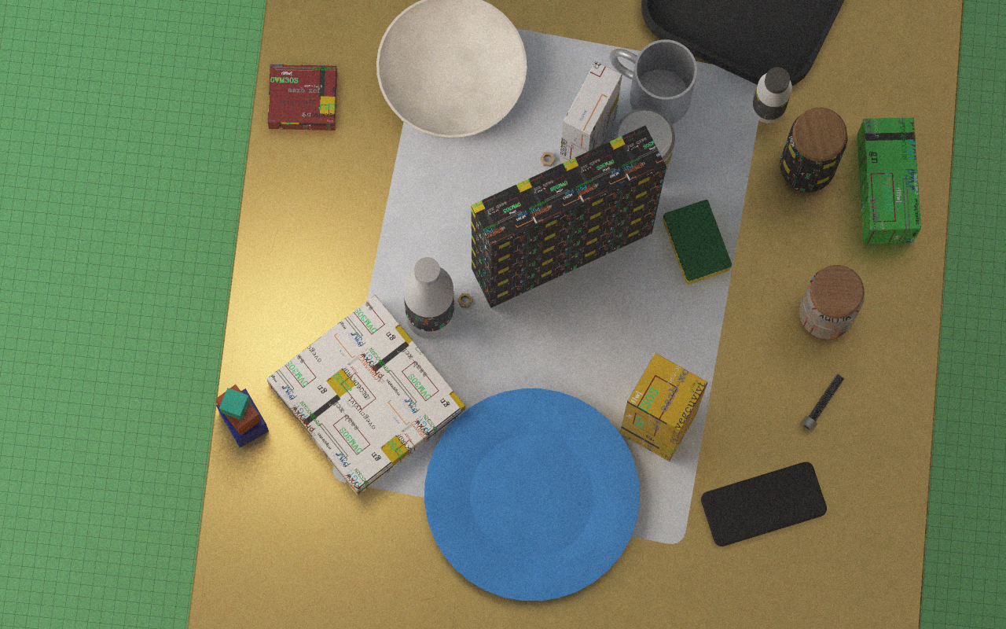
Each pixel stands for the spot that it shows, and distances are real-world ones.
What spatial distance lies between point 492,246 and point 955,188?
1.26 meters

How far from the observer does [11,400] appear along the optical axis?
4.42m

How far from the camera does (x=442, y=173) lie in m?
3.78

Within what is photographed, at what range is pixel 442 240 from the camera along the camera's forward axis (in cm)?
376.2

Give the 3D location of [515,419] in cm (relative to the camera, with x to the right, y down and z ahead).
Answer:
(1.6, 12.8, 370.1)

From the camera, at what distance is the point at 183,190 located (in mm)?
4494

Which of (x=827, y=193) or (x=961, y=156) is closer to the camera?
(x=827, y=193)

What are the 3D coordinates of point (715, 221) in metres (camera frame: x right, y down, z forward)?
(0.263, -0.115, 3.744)

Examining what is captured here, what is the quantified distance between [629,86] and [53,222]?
1.07 metres

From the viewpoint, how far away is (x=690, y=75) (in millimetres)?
3752

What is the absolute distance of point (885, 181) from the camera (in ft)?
12.18

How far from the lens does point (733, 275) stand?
3.75 meters

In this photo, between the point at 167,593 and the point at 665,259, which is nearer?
the point at 665,259

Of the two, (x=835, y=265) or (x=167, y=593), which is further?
(x=167, y=593)

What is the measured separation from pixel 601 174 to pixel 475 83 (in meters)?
0.39

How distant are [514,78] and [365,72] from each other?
0.622 feet

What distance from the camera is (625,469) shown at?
368.3cm
